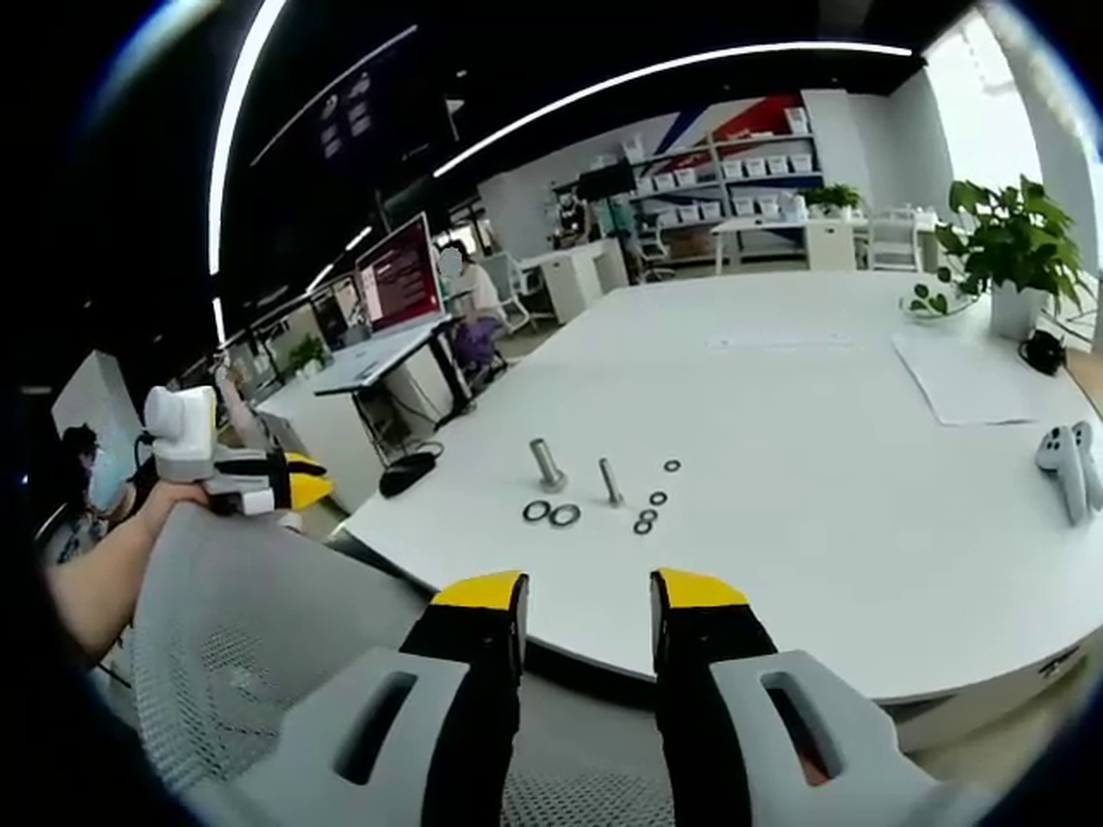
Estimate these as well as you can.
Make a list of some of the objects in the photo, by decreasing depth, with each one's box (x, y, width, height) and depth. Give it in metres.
- white storage bin: [743, 157, 24, 20], 3.814 m
- computer monitor: [355, 214, 88, 119], 0.784 m
- black computer mouse: [379, 451, 57, 47], 0.547 m
- silver metal bolt: [529, 439, 38, 54], 0.435 m

